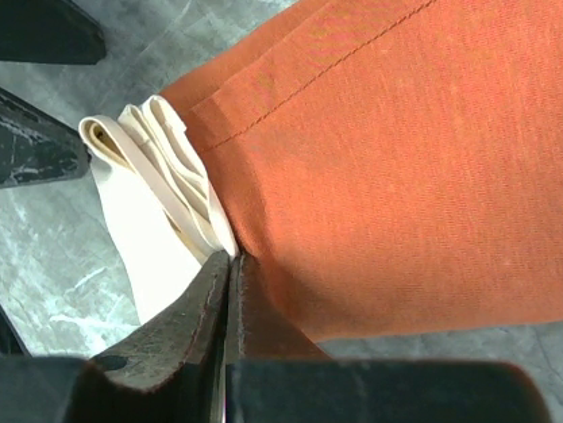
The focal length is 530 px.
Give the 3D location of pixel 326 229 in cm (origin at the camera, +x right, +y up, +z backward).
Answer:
(1.1, -0.4, -12.9)

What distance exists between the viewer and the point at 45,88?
189mm

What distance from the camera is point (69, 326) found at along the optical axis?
8.53 inches

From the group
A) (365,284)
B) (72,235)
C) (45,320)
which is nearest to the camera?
(365,284)

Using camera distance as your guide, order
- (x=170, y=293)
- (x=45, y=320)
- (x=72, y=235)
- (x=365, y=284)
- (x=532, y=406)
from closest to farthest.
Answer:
1. (x=532, y=406)
2. (x=365, y=284)
3. (x=170, y=293)
4. (x=72, y=235)
5. (x=45, y=320)

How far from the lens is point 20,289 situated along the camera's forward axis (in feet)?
0.755

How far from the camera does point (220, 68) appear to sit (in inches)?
5.41

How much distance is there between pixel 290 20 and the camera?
12.6 centimetres

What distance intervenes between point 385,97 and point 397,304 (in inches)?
1.87

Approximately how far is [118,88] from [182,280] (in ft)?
0.224

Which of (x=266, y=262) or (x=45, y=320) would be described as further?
(x=45, y=320)

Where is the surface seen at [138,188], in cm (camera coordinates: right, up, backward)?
(-4.0, 0.6, -14.5)

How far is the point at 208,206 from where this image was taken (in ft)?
0.457

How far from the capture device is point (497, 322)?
0.391 ft

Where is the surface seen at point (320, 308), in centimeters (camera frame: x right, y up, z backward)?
(1.0, -2.5, -13.6)

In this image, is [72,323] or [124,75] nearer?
[124,75]

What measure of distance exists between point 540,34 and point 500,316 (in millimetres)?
58

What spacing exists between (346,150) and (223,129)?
34mm

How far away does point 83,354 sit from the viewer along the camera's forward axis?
0.217 meters

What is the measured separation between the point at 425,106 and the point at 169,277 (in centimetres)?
8.5

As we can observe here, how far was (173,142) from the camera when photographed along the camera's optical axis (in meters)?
0.140

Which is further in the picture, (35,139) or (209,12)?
(209,12)

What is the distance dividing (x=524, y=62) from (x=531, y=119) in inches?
0.43
